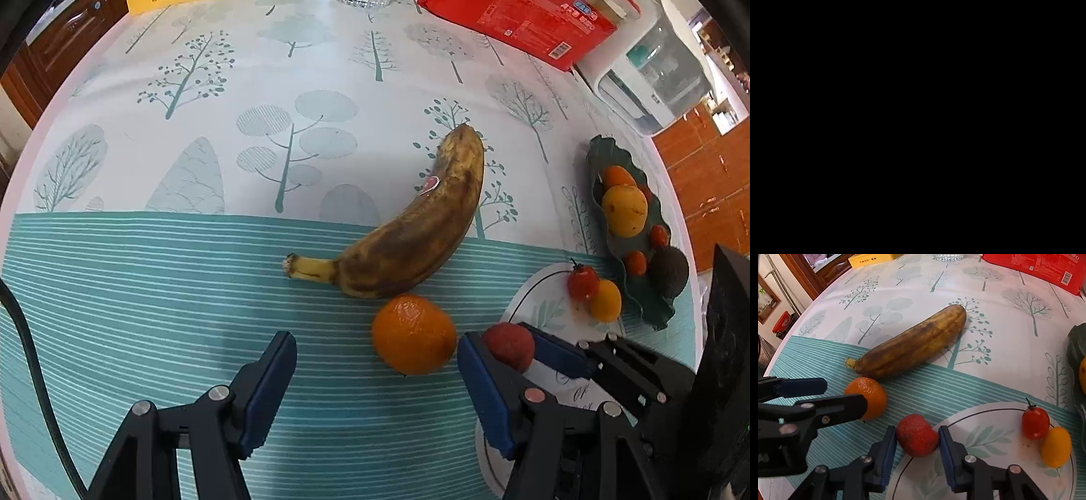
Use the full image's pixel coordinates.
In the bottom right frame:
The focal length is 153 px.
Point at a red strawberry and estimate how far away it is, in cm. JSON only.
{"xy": [916, 434], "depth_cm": 10.2}
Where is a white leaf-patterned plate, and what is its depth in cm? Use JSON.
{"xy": [1004, 459], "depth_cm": 10.7}
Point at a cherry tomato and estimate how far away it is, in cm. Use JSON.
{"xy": [1035, 422], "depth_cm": 9.4}
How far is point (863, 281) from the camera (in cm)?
29.0
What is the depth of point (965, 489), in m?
0.064
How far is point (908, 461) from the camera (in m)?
0.124
